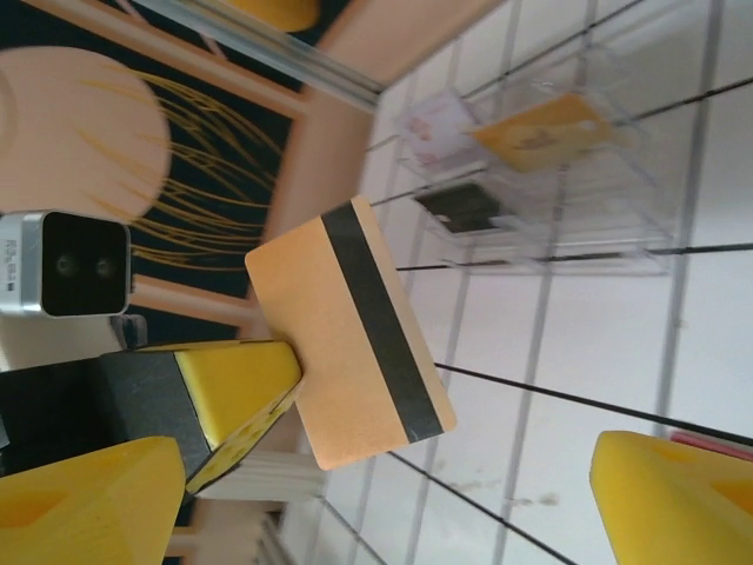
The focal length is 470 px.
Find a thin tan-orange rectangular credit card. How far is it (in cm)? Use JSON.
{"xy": [325, 281], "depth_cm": 16.6}
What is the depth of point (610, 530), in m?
0.09
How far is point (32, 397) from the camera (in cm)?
15.5
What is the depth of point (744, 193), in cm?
25.3
